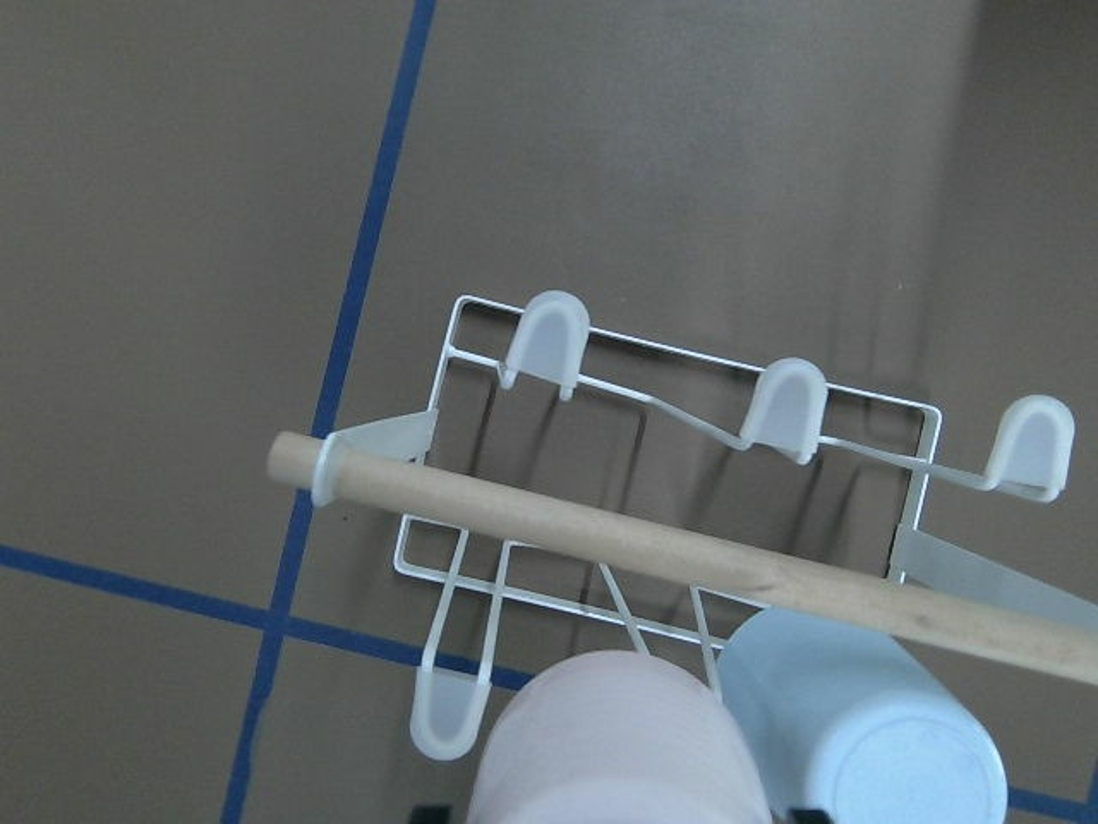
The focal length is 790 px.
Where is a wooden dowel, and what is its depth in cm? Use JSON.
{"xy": [577, 531], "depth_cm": 20.2}
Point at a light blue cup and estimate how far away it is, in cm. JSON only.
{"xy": [855, 733], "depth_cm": 21.6}
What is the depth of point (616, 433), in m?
0.37
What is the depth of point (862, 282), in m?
0.37
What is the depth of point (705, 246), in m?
0.37
